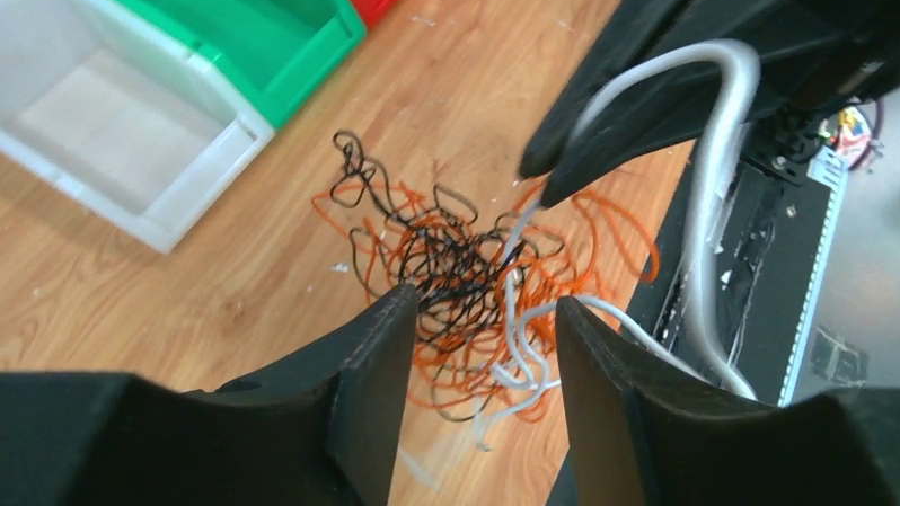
Query: From the wrist camera, does the white bin at [131, 125] show up left or right of the gripper? Reply in plain English.
Result: Hmm, left.
Query: Quick sanity check: is the green bin at [267, 18] closer than 10 inches to the end effector tips? Write 1 for yes and 0 for no.
Result: 0
Query: how far ahead along the gripper direction is the white bin at [131, 125]
Reply in plain English.
Result: The white bin at [131, 125] is 9.0 inches ahead.
